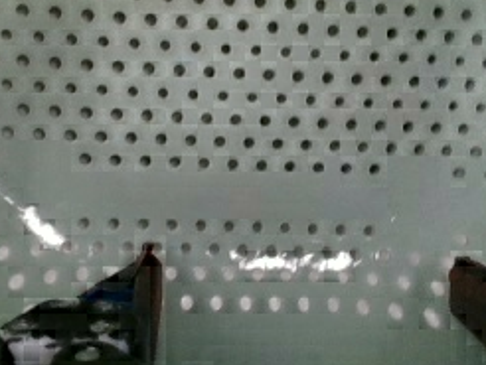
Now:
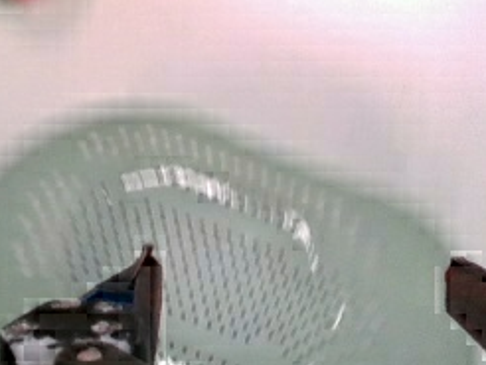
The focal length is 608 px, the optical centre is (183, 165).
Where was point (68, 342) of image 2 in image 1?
on the gripper
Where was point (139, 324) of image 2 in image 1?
on the gripper
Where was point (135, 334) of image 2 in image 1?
on the gripper
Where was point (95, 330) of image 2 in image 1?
on the gripper
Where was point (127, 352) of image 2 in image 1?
on the gripper
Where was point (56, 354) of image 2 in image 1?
on the gripper
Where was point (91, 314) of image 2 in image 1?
on the gripper
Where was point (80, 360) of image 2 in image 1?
on the gripper
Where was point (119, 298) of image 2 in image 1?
on the gripper
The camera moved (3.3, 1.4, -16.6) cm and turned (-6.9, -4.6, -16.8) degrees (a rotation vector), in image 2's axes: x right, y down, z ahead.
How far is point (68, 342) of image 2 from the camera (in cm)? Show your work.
Same point in image 1: it moves with the camera, so can't triangulate
Depth by eye: about 10.8 cm
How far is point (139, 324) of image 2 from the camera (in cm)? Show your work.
Same point in image 1: it moves with the camera, so can't triangulate
Depth by eye: about 11.7 cm
